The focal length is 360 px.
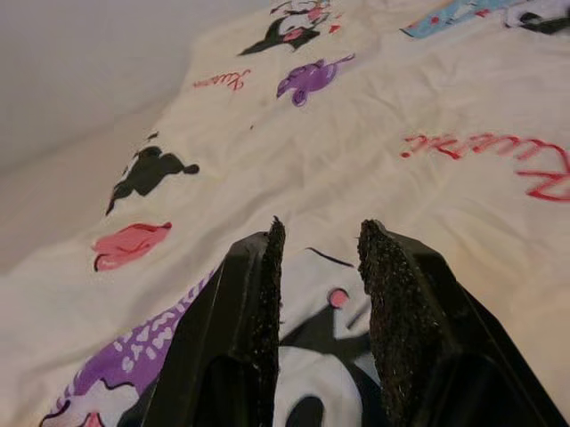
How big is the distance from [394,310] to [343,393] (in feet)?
0.33

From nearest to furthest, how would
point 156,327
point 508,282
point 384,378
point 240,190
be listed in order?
point 384,378
point 508,282
point 156,327
point 240,190

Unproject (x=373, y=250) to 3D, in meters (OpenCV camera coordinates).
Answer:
(0.025, 0.011, 0.102)

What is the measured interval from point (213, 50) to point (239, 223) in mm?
636

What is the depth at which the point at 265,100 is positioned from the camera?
503 mm

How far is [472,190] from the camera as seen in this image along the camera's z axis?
22.5 centimetres

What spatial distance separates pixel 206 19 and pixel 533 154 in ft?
2.59

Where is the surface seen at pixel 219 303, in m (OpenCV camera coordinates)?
(-0.012, 0.018, 0.069)

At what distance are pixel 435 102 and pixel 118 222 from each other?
339mm

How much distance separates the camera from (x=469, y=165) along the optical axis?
243 millimetres

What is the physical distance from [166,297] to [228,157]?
185mm

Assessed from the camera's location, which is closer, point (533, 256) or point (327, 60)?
point (533, 256)

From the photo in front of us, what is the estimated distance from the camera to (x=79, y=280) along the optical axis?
327mm

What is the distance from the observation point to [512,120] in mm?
259

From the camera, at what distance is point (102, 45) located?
858 millimetres

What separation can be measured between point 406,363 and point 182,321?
45mm

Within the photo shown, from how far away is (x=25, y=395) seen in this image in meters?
0.25

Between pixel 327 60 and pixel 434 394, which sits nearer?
pixel 434 394

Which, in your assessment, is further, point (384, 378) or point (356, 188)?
point (356, 188)

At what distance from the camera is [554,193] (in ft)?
0.66

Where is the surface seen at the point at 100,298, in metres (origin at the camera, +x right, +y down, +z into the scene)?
(-0.146, 0.071, 0.292)

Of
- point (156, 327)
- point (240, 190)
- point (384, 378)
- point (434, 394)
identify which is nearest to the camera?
point (434, 394)

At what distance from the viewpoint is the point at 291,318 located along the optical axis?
7.76 inches
